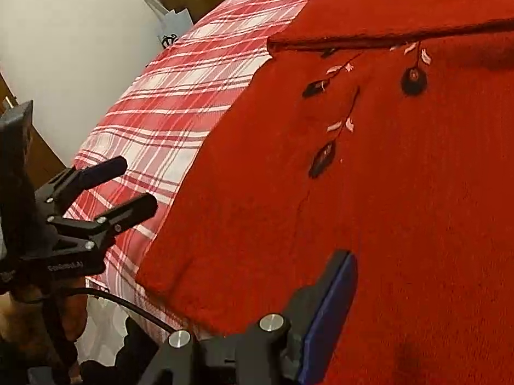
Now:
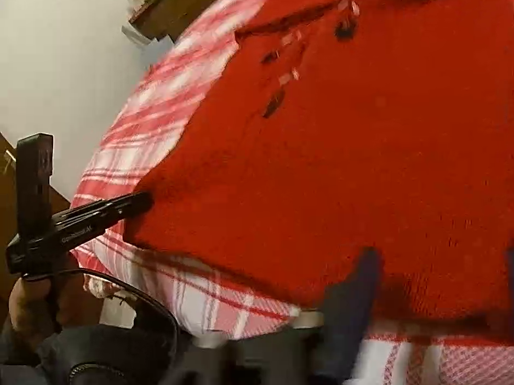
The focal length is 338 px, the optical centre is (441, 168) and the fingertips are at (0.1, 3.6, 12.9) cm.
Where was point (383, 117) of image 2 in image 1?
[456, 209]
